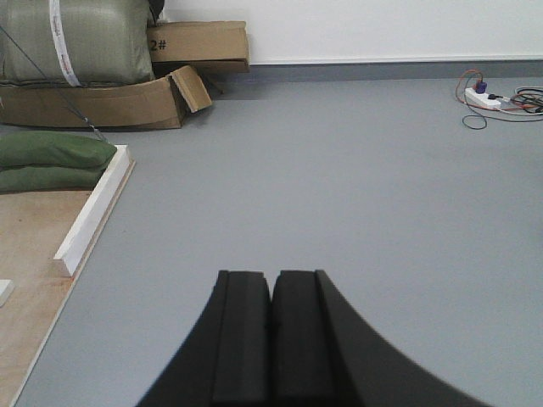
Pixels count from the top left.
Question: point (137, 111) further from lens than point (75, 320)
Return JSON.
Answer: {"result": true}

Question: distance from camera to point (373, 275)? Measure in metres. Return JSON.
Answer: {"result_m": 1.30}

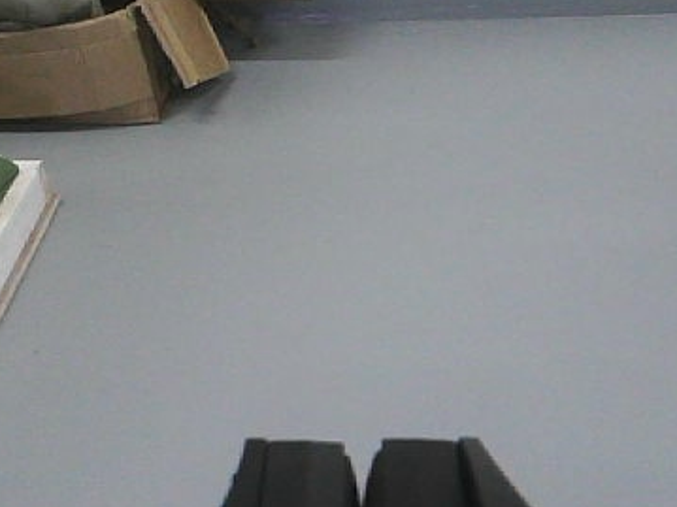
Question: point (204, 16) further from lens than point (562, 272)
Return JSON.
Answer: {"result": true}

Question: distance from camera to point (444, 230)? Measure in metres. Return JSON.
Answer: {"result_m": 1.74}

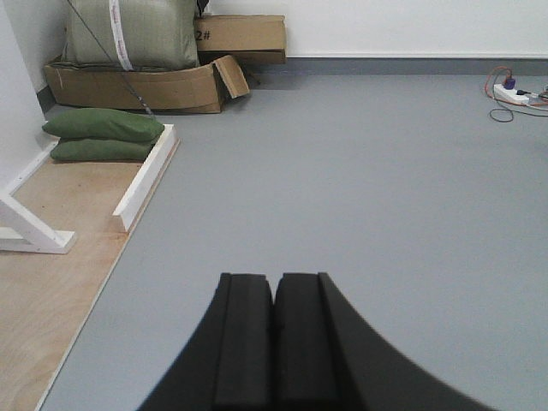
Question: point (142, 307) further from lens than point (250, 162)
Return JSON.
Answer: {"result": false}

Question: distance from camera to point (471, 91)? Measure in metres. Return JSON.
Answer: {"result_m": 2.43}

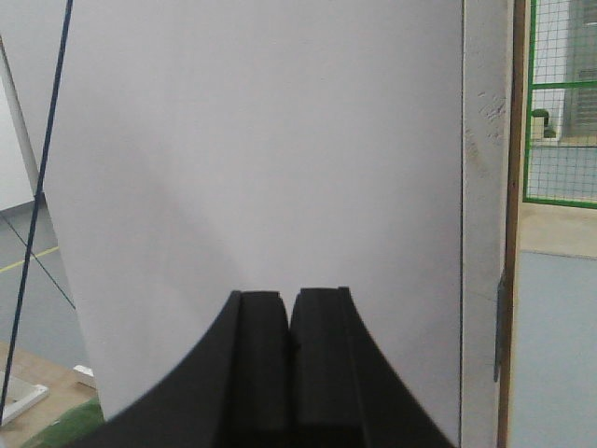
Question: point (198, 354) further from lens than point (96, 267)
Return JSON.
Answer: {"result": false}

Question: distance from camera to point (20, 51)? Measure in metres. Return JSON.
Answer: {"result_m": 0.61}

